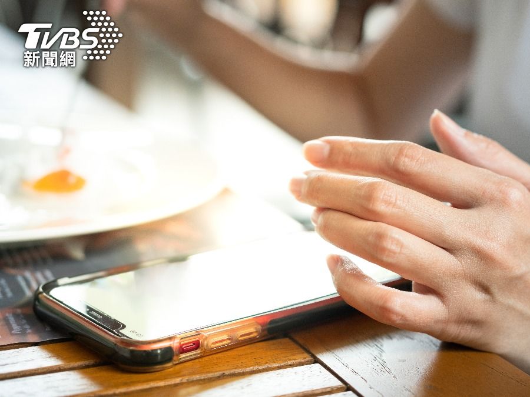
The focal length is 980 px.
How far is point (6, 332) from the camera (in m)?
0.364
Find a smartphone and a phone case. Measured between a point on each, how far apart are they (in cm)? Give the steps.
Smartphone: at (201, 299), depth ≈ 38.0 cm
Phone case: at (178, 342), depth ≈ 34.6 cm
Offset in the image plane ≈ 1.2 cm
Depth offset = 38.0 - 34.6 = 3.4 cm
Straight-line distance = √(offset in the image plane² + depth offset²) = √(1.2² + 3.4²) = 3.6 cm
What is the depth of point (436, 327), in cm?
37.2
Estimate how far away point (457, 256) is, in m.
0.379
